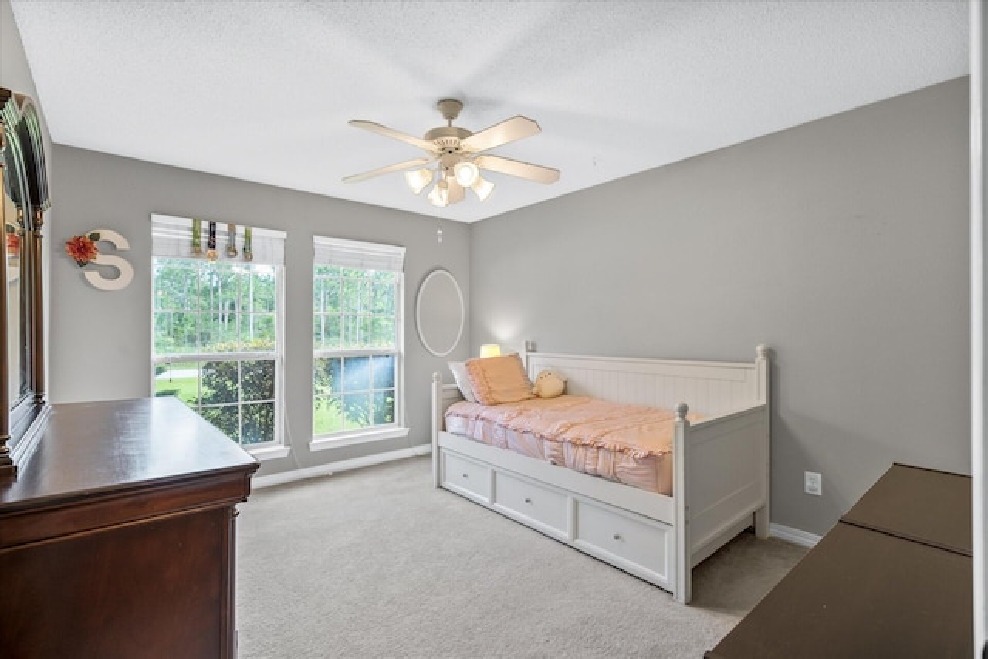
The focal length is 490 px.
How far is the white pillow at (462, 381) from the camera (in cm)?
368.8
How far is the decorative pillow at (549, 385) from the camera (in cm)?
388.9
